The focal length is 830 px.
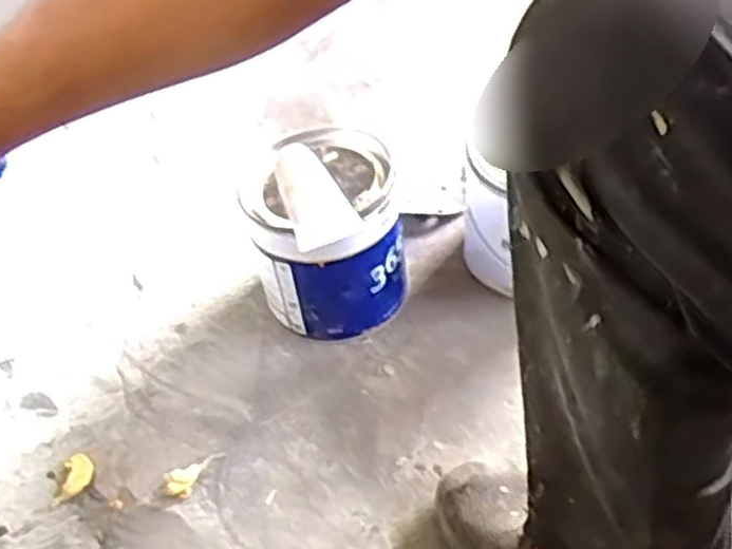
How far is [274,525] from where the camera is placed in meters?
0.723

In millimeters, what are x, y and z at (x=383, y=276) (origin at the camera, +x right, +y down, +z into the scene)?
(17, 2, 804)

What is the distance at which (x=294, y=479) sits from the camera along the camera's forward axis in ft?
2.456

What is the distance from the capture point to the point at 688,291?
360mm

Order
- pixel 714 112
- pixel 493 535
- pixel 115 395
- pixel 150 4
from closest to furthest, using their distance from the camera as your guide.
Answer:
pixel 714 112
pixel 150 4
pixel 493 535
pixel 115 395

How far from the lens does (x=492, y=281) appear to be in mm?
846

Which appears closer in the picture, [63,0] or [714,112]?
[714,112]

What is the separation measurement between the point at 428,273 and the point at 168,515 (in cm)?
36.1

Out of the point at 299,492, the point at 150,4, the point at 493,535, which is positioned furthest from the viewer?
the point at 299,492

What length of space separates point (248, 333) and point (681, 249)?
0.579m

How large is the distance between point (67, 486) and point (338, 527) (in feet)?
0.842

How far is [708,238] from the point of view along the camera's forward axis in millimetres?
342

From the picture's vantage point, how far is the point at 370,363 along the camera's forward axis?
81.7cm

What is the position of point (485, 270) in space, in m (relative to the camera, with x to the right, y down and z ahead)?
(0.122, -0.004, 0.849)

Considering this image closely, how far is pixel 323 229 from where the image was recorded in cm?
70.8

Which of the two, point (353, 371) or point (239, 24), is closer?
point (239, 24)

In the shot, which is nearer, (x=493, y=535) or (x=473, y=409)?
(x=493, y=535)

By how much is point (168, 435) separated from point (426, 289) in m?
0.296

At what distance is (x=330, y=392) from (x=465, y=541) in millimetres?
206

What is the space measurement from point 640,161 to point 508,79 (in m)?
0.066

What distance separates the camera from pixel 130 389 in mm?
841

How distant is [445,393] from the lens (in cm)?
77.9

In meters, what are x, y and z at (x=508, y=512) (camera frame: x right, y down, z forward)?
(0.112, 0.187, 0.650)
